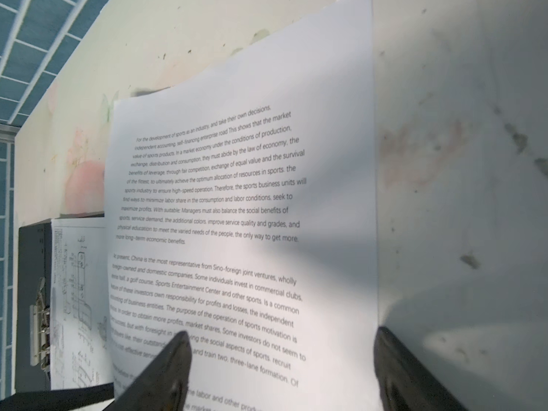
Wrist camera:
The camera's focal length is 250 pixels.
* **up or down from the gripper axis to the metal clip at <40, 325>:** down
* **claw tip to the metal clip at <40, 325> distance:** 16.7 inches
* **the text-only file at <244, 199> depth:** 5.5 inches
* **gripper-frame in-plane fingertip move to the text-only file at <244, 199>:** 0.7 inches to the left / 1.0 inches up
